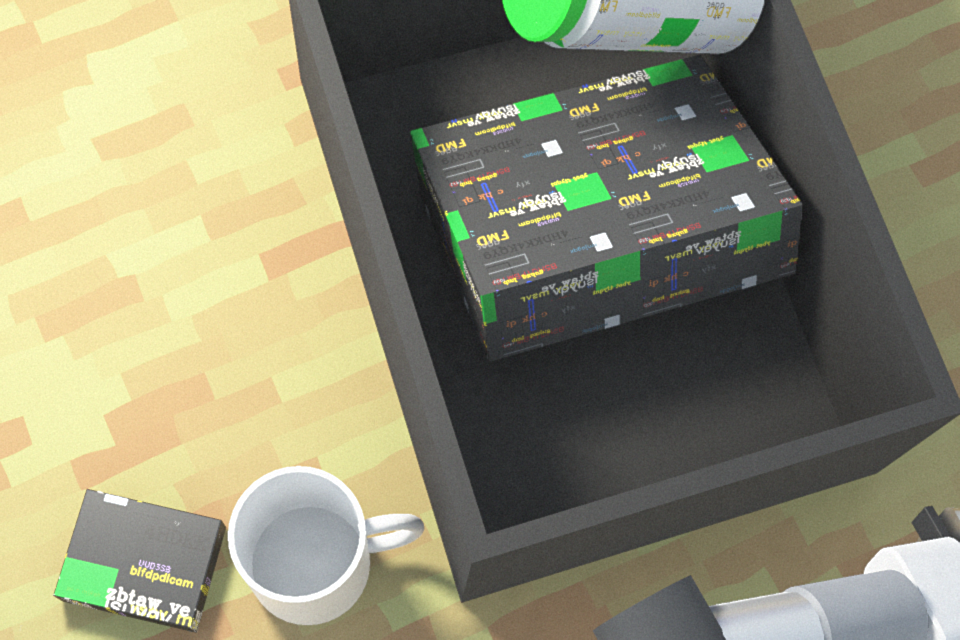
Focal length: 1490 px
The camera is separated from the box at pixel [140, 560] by 95.4 centimetres.
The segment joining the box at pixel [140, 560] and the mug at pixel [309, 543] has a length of 11.0 centimetres.
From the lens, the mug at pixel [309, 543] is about 98.7 centimetres away.
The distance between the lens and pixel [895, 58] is 112.6 centimetres.
